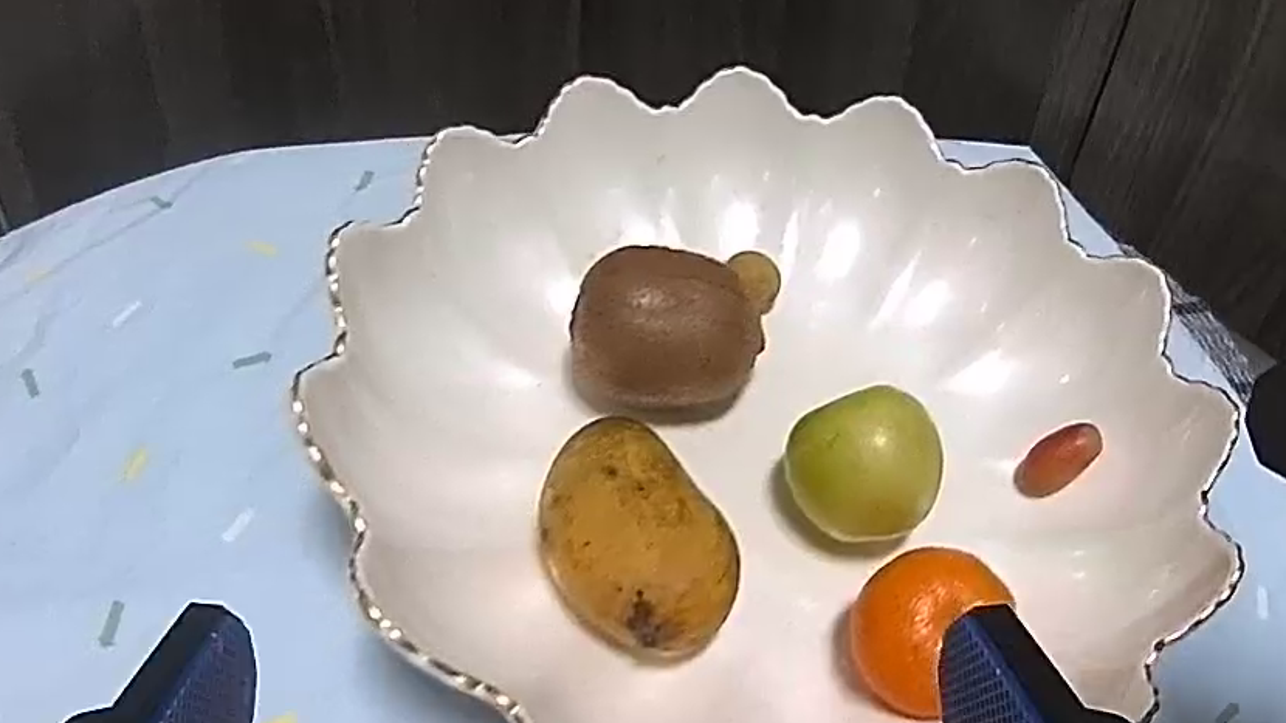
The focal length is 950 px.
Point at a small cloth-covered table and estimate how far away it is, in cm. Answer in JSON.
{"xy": [67, 482], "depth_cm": 28.8}
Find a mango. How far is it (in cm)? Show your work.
Pixel: (636, 536)
Edge pixels: (558, 456), (709, 643)
Span in pixels = √((709 − 558)² + (643 − 456)²) = 240 px
Physical span ≈ 6.7 cm
Distance from the camera = focal length × physical span ÷ span in pixels = 950 × 6.7 ÷ 240 = 26.5 cm
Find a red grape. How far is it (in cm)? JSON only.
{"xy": [1059, 459], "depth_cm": 28.8}
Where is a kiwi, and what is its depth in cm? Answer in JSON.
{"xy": [663, 330], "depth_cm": 29.1}
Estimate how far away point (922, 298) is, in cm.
35.1
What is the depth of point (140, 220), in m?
0.39
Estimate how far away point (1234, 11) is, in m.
0.36
